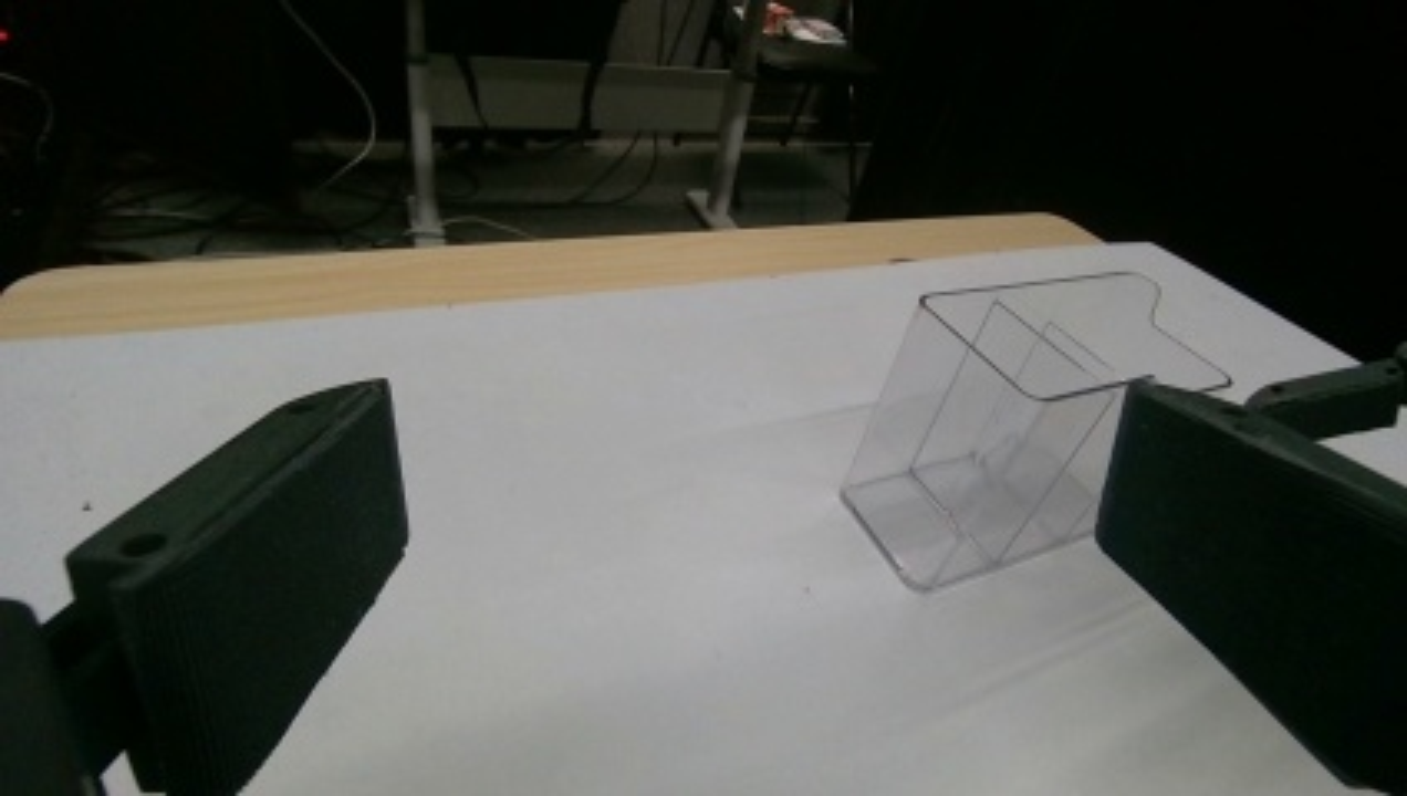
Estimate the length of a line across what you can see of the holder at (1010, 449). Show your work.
True size ≈ 16.3 cm
Edges: (880, 550), (1138, 274)
Size in pixels = √((1138 − 880)² + (550 − 274)²) = 378 px
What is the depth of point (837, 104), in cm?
242.2
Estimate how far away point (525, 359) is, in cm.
35.8
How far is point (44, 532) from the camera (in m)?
0.24
